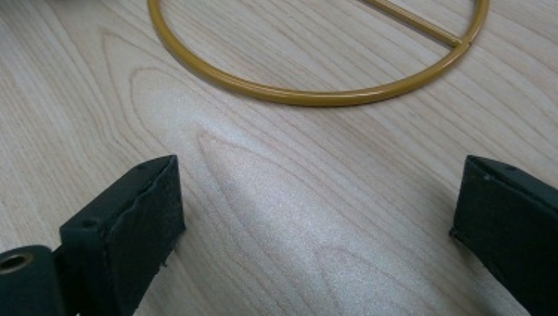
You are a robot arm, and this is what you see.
Find the distance between the point at (x=406, y=27) and the camera.
a. 0.068 m
b. 0.148 m
-> b
From the camera, how far is the point at (x=222, y=45)?
a. 0.149 m
b. 0.562 m
c. 0.289 m
-> a
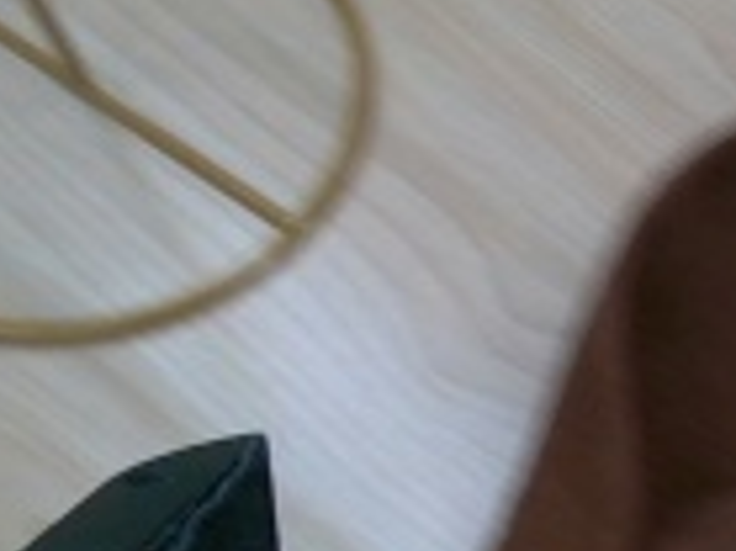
Find the distance between the point at (x=267, y=225) and the camera.
a. 0.724 m
b. 0.347 m
c. 1.509 m
d. 0.167 m
-> b
From the camera, how far is the point at (x=240, y=309)?
a. 0.336 m
b. 0.663 m
-> a
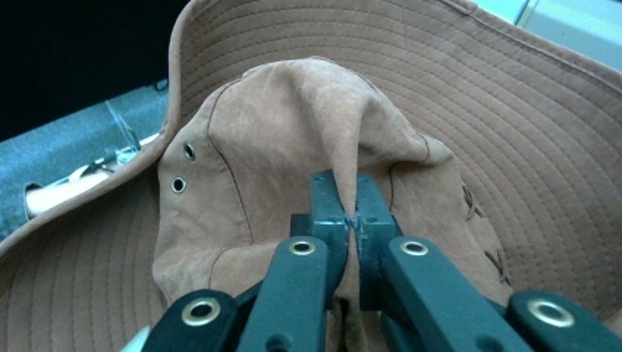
Find the distance between the point at (x=24, y=178) and the camera.
a. 5.833 m
b. 1.297 m
c. 2.751 m
d. 12.369 m
-> b
From the camera, how far is the point at (x=528, y=18)?
a. 1.212 m
b. 0.594 m
-> a
